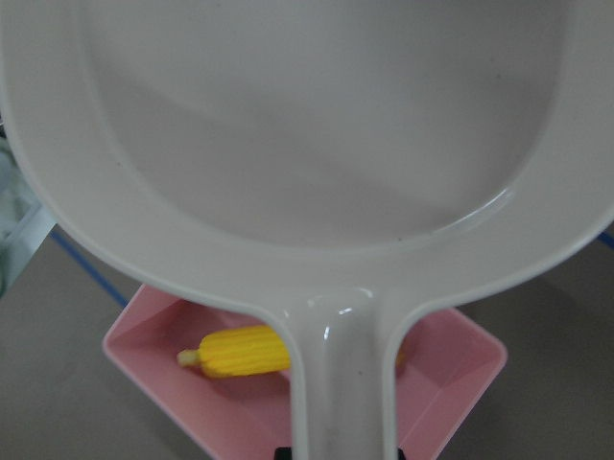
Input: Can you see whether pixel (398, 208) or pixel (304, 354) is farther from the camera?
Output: Pixel (398, 208).
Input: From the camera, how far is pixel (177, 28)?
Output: 18.4 cm.
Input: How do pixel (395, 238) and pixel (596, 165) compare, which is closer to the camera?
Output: Pixel (596, 165).
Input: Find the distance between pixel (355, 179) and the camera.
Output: 18.1 cm.
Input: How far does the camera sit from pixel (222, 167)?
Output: 18.2 cm.
